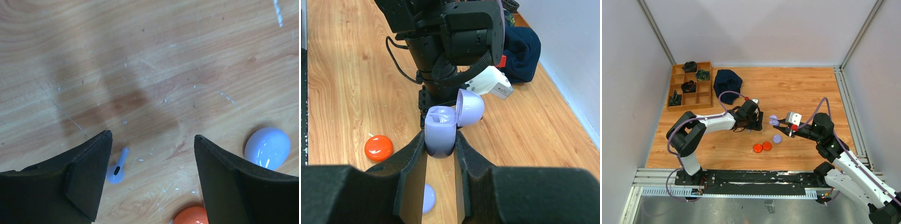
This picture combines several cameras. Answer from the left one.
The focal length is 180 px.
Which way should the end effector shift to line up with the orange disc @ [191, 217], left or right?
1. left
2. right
2
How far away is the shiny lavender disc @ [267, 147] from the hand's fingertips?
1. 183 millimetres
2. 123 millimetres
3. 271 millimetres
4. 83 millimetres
2
